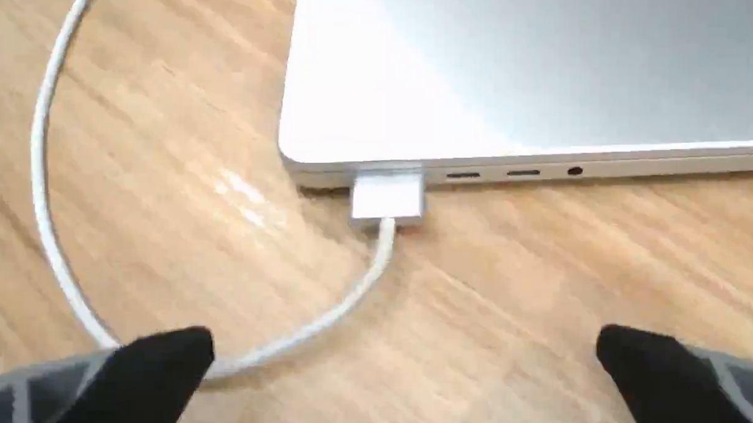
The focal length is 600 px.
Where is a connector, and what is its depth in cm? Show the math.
Location: (382, 193)
Opposite edges: (351, 199), (424, 196)
Span in the image = sqrt((424 - 351)**2 + (199 - 196)**2) = 73 px
Actual span ~ 1.8 cm
Distance = focal length * actual span / span in the image = 600 * 1.8 / 73 = 14.8 cm
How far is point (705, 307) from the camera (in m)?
0.14
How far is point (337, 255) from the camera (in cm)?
15.0
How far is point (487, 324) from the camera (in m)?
0.14
